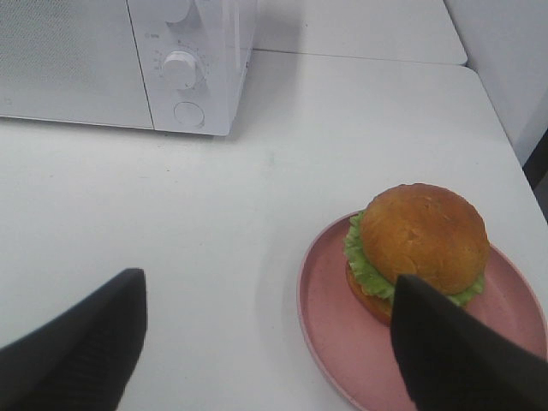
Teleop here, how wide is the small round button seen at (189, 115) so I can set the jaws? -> Roughly 1.4 inches.
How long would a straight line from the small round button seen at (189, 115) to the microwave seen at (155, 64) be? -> Roughly 2.7 inches.
